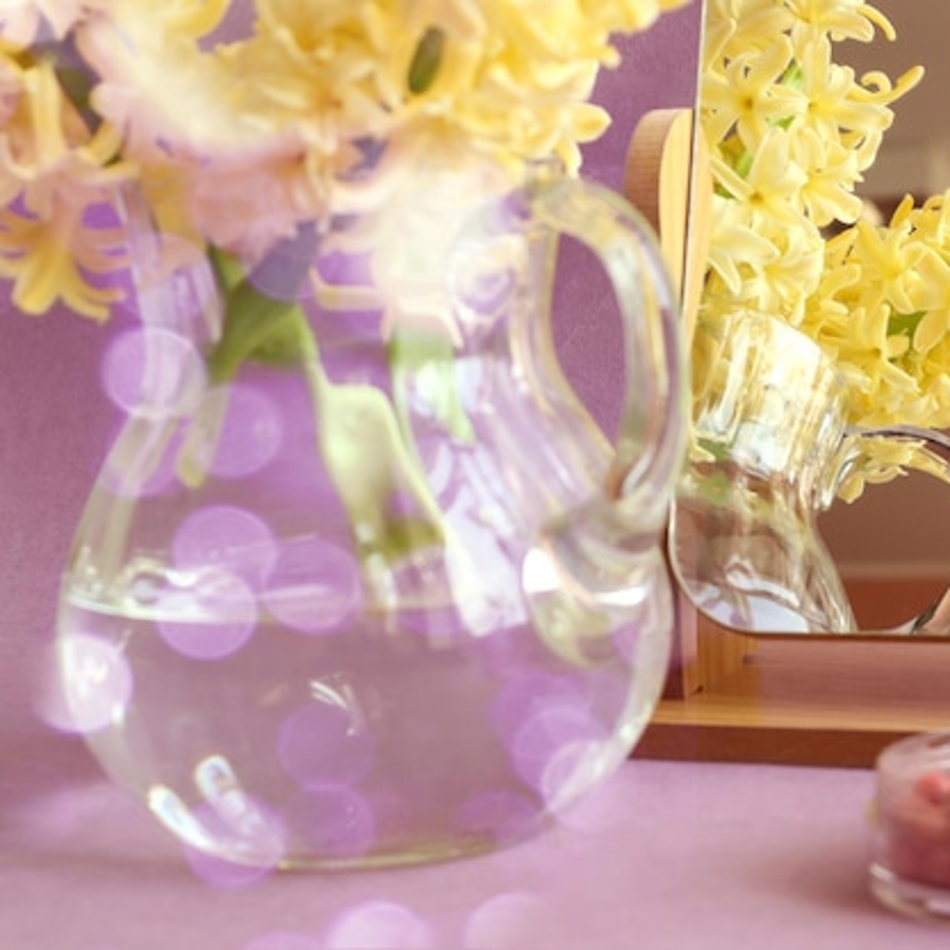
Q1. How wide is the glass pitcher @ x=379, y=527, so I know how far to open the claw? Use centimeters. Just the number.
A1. 11

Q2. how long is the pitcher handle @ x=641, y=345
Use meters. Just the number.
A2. 0.07

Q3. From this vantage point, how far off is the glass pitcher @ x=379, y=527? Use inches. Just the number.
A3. 20

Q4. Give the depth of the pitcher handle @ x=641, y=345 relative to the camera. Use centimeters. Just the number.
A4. 52

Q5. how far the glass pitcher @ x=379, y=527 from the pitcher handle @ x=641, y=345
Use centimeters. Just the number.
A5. 6

